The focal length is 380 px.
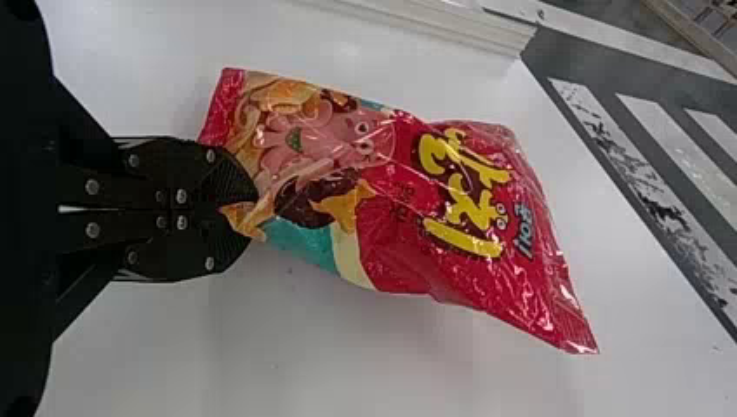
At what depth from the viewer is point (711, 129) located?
321.7 cm

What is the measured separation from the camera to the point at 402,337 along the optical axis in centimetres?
22.7

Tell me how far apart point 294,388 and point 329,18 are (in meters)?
0.38

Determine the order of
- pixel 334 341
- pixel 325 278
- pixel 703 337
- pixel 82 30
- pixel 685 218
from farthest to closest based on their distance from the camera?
pixel 685 218 → pixel 703 337 → pixel 82 30 → pixel 325 278 → pixel 334 341

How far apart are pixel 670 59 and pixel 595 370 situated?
5.30 metres

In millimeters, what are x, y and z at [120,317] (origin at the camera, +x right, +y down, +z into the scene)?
(-122, 53, 180)

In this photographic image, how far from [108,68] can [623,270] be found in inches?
17.76

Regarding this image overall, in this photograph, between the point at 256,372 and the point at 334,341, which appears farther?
the point at 334,341

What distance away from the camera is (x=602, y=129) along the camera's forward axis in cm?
238.4

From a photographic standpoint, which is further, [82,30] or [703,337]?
[703,337]

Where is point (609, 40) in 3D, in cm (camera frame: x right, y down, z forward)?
(234.0, -165.8, 372.9)

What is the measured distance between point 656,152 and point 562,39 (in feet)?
4.34

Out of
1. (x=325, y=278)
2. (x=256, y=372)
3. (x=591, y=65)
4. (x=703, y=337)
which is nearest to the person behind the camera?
(x=256, y=372)

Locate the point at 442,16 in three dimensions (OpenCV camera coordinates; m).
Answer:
(0.088, -0.247, 0.487)

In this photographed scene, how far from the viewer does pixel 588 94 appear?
2654 mm

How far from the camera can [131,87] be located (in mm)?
264

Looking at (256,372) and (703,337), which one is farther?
(703,337)

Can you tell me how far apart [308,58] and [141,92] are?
154 mm

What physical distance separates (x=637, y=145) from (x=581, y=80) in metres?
0.65

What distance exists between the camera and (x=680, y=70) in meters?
4.05

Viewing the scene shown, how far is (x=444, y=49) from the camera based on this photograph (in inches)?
18.98

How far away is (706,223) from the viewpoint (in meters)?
2.13

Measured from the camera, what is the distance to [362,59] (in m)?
0.40
